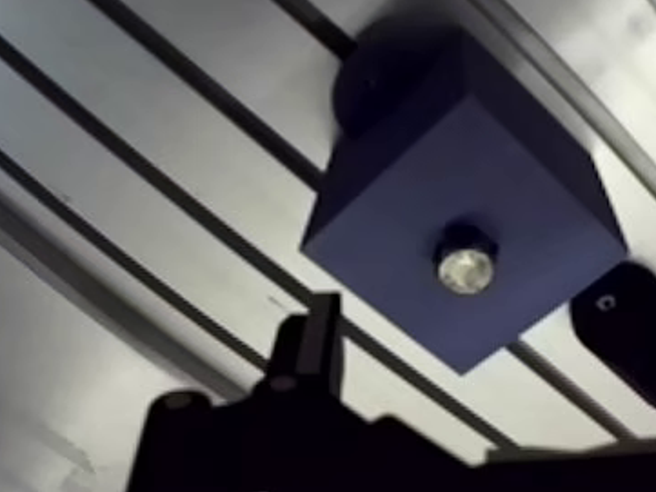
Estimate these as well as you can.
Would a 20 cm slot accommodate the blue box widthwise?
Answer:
yep
